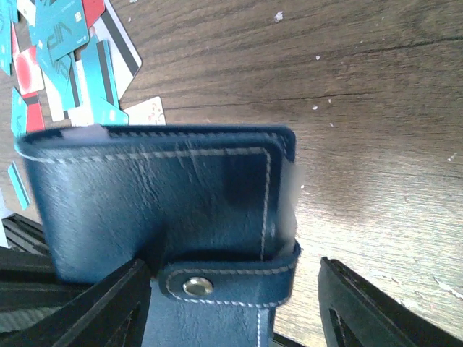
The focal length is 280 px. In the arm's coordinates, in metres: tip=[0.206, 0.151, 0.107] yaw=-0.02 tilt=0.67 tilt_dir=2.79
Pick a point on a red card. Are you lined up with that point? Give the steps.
Red card: at (92, 14)
Spot straight below the gripper: (234, 275)
Offset right in the picture ≈ -0.239 m
Offset up in the picture ≈ 0.143 m
Picture right, in the arm's axes = (cos(yaw), sin(yaw)) = (cos(-0.02), sin(-0.02)) = (1.000, -0.020)
Picture up, in the arm's axes = (-sin(yaw), cos(yaw)) = (0.020, 1.000)
Move = offset right · picture right + offset up · picture up = -0.239 · (1.000, -0.020) + 0.143 · (0.020, 1.000) = (-0.236, 0.148) m
Goal = tip + move = (0.206, 0.151) + (-0.236, 0.148) = (-0.030, 0.299) m
Distance to move = √((-0.236)² + 0.148²) = 0.279 m
Lined up (within 0.02 m)? 0.279 ≥ 0.02, so no
